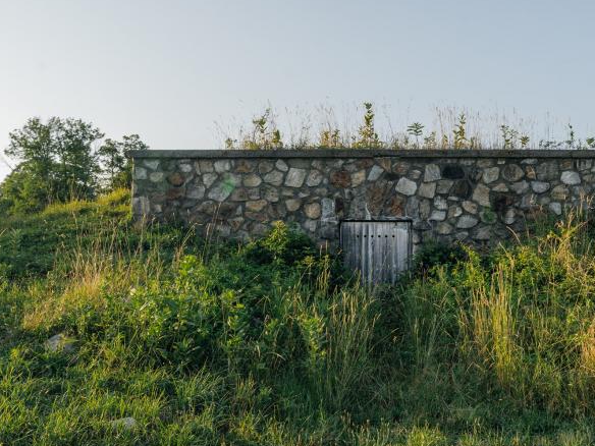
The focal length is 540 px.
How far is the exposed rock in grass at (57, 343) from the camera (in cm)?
472.7
